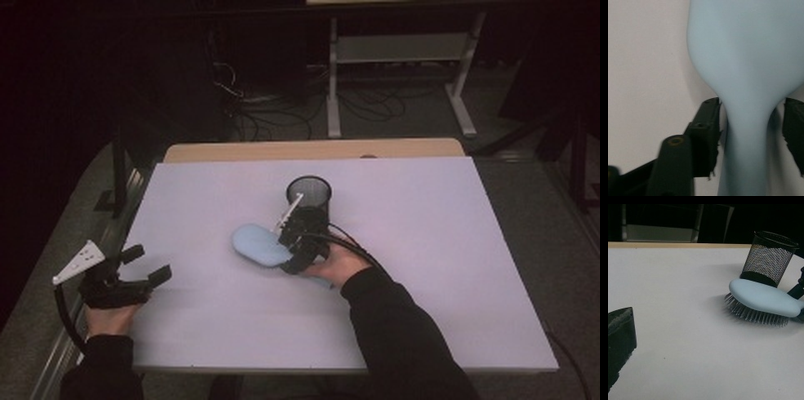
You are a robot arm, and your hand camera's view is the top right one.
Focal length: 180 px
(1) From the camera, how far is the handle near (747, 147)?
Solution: 0.071m
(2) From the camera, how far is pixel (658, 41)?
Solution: 0.137m
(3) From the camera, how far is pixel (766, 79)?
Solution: 0.069m
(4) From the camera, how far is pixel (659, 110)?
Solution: 0.127m
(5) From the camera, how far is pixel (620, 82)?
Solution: 0.135m
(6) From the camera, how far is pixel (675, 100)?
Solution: 0.126m
